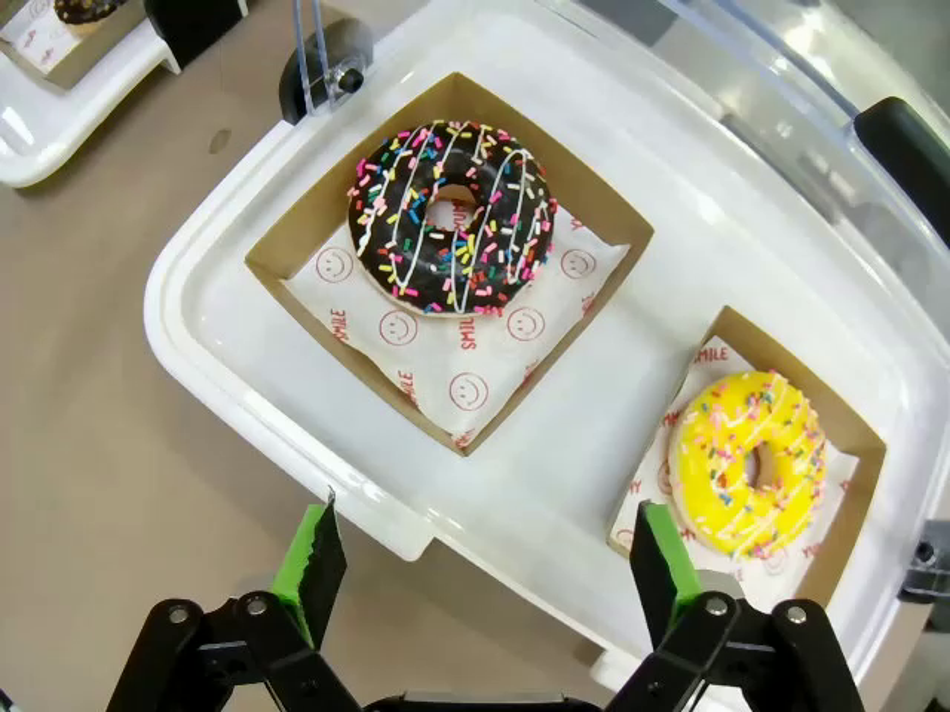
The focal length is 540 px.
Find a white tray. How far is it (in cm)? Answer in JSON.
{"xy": [523, 511], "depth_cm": 24.1}
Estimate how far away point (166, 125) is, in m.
0.26
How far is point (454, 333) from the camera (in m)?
0.24
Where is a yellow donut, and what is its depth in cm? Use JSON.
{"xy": [750, 411], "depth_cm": 22.9}
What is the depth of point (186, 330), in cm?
21.6
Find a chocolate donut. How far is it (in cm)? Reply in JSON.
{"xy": [437, 270], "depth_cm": 22.0}
